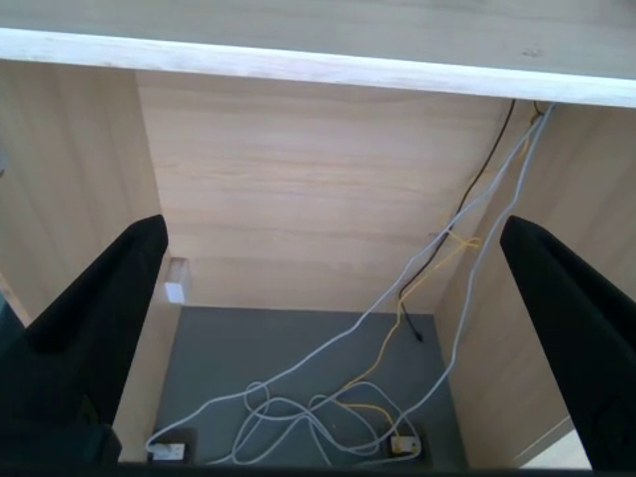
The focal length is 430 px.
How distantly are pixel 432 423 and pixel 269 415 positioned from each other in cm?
39.8

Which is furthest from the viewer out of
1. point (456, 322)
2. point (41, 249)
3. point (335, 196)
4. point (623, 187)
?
point (456, 322)

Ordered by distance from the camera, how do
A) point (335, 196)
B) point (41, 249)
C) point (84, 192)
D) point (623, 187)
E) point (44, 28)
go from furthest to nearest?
point (335, 196)
point (623, 187)
point (84, 192)
point (41, 249)
point (44, 28)

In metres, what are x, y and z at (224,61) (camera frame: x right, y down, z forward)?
(-0.047, -0.090, 0.225)

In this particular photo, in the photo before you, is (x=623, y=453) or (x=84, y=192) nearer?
(x=623, y=453)

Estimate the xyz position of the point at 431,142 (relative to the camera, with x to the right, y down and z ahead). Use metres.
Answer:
(0.222, -0.185, 0.867)

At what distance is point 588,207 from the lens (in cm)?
69.7

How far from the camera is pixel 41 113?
0.44 meters

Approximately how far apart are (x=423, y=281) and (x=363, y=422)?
38.2 cm

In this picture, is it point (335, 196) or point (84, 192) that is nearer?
point (84, 192)

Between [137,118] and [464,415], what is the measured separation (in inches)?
37.75

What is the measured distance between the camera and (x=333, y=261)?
1.09 metres

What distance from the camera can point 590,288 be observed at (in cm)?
10.3

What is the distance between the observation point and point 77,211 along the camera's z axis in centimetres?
53.4

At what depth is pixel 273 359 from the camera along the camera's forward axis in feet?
3.73

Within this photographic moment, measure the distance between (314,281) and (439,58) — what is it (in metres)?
0.93

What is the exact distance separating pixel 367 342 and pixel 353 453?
0.934 feet

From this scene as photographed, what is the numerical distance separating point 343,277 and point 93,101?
726 millimetres

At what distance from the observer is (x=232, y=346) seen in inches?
45.45

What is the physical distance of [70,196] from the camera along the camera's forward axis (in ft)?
1.68

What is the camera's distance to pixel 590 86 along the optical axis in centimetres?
24.4

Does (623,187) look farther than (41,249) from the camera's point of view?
Yes

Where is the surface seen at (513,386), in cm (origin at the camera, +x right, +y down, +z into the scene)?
(38.6, 29.2, 86.8)
